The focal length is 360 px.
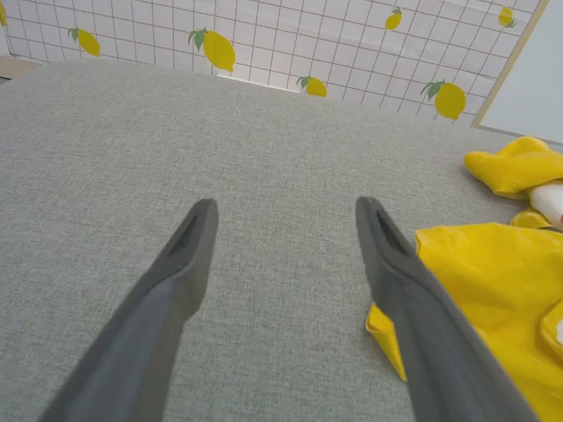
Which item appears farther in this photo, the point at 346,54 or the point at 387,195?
the point at 346,54

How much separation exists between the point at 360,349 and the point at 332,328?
0.016 meters

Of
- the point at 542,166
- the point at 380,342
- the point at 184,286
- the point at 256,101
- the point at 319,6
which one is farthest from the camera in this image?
the point at 319,6

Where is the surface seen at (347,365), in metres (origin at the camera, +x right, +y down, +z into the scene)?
(0.031, 0.074, 0.174)

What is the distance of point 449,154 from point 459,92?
628 mm

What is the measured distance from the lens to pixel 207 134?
0.973 ft

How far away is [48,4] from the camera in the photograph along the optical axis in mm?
799

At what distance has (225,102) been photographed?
351 millimetres

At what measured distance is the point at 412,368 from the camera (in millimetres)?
78

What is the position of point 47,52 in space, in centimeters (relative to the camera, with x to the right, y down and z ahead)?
(-62.2, -42.1, 88.4)

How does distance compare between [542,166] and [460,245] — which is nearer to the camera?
[460,245]

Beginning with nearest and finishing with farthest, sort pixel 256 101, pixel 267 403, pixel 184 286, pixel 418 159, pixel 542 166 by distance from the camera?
1. pixel 184 286
2. pixel 267 403
3. pixel 542 166
4. pixel 418 159
5. pixel 256 101

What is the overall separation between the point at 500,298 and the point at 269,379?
0.129 meters

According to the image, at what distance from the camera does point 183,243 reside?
9.4 centimetres

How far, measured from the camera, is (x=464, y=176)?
1.013 ft

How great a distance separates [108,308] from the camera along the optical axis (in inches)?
6.90

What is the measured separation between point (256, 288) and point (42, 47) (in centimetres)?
103.3

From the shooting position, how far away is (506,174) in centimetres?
27.7

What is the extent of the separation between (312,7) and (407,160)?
0.601 meters

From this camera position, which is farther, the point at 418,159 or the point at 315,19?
the point at 315,19

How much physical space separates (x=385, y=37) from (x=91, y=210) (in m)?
0.778

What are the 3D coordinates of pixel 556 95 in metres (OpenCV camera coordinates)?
(0.803, -0.335, 1.005)

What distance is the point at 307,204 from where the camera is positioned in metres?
0.248
